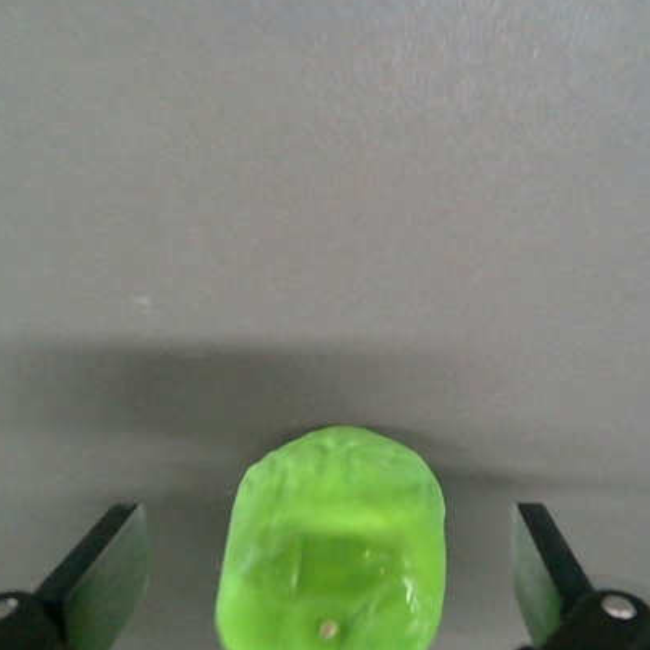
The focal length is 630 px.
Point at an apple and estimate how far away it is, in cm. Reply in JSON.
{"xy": [333, 563], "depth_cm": 14.6}
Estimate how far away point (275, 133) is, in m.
0.196
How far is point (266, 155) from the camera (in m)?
0.197
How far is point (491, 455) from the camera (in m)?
0.214
